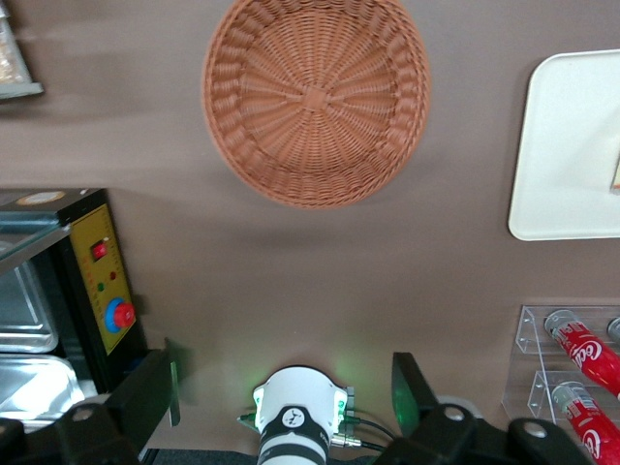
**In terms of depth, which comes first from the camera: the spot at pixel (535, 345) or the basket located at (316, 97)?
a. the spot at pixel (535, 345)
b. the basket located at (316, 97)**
b

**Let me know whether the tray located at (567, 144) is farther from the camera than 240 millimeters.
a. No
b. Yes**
b

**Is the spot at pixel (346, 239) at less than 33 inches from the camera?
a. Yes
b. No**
a

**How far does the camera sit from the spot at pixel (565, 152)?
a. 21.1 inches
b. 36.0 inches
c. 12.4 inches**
a

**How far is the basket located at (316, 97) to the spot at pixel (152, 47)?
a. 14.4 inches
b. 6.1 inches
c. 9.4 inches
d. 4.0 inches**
c

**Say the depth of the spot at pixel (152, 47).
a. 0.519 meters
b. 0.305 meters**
a

